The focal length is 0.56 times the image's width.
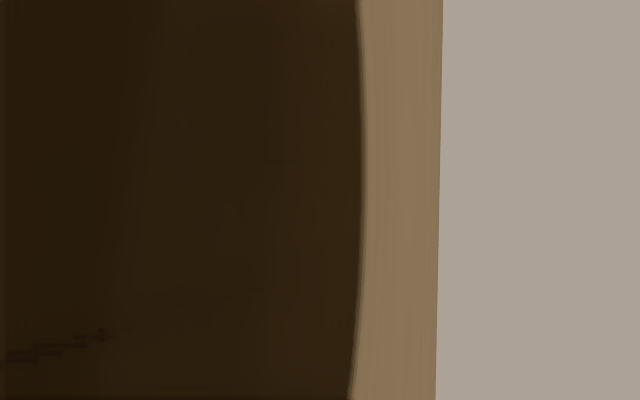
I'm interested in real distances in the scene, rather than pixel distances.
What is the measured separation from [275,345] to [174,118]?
135 mm

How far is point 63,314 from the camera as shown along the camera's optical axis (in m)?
0.086

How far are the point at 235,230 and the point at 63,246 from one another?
76mm

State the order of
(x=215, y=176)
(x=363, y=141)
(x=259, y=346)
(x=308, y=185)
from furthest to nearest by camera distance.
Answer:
(x=363, y=141) → (x=308, y=185) → (x=259, y=346) → (x=215, y=176)

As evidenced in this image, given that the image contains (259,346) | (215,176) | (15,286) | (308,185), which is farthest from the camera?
(308,185)

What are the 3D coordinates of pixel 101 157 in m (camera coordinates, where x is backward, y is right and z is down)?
(-0.095, -0.057, -0.011)

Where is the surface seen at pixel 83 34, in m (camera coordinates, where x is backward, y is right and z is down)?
(-0.090, -0.058, -0.041)

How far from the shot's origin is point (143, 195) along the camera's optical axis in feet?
0.358

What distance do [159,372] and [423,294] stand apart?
8.6 centimetres

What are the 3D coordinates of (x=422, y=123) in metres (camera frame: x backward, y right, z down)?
(-0.078, 0.022, -0.016)

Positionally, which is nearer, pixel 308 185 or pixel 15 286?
pixel 15 286

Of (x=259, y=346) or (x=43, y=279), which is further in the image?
(x=259, y=346)

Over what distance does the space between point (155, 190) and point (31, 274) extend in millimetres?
41

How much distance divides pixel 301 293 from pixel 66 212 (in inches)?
6.60

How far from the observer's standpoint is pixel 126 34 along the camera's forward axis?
10.2 cm

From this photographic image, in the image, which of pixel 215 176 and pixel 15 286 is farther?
pixel 215 176

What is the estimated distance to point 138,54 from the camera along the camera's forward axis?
106 millimetres

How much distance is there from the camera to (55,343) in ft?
0.278

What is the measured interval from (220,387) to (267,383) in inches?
1.88

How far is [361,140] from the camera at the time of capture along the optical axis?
40.6cm

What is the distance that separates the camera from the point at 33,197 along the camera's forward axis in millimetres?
80

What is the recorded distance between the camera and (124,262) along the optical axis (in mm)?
103

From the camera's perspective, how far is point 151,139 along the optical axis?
0.367ft
